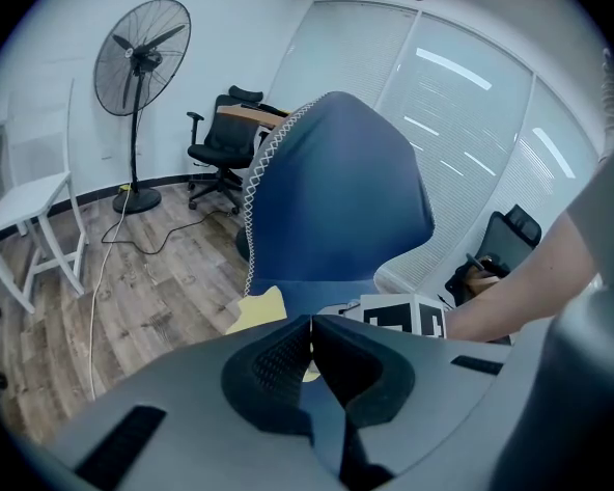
Q: What's the distance from my viewpoint to pixel (x=408, y=153) in millimetres?
A: Around 291 millimetres
Q: What's the distance from my viewpoint to pixel (x=276, y=310) in millimetres?
A: Around 255 millimetres
Q: What's the distance from my viewpoint to pixel (x=440, y=207) in millimetres?
A: Around 936 millimetres
Q: What's the distance from my viewpoint to pixel (x=182, y=303) in millimetres?
A: Around 550 millimetres
Q: What's the distance from my viewpoint to pixel (x=362, y=159) in millimetres?
A: Around 243 millimetres
Q: What's the distance from my viewpoint to pixel (x=178, y=328) in millimetres?
A: Around 470 millimetres
